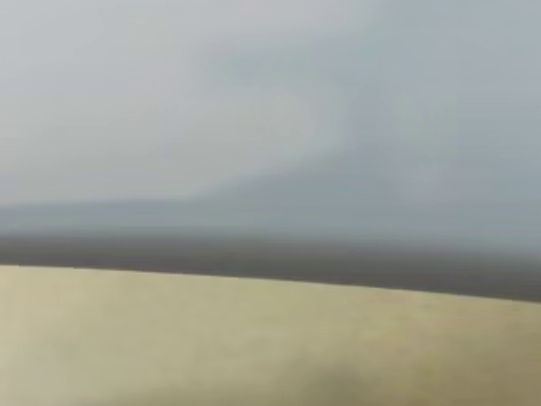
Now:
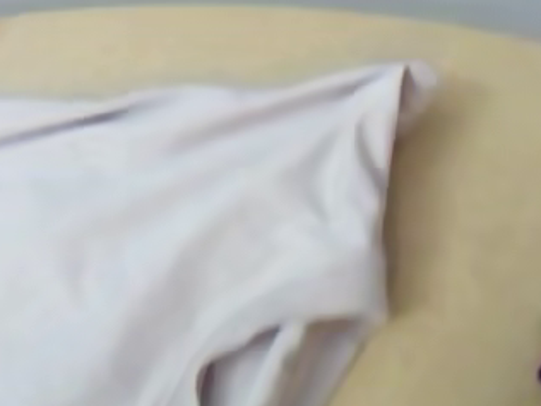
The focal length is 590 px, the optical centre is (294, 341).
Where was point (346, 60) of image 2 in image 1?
[252, 372]
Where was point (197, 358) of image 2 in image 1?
out of view
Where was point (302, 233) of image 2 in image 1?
out of view
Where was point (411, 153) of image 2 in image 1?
out of view
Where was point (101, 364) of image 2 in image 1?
out of view
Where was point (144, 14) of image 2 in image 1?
out of view
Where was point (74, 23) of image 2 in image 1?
out of view
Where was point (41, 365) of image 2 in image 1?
out of view
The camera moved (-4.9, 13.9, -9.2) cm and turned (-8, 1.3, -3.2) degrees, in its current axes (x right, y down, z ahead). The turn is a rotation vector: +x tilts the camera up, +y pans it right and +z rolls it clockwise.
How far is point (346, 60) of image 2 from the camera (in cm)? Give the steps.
Match in image 1: (252, 372)
Lens distortion: too large to triangulate
Estimated depth ~ 30.6 cm
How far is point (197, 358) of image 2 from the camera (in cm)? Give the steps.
Match in image 1: out of view, so can't triangulate
Estimated depth ~ 27.6 cm
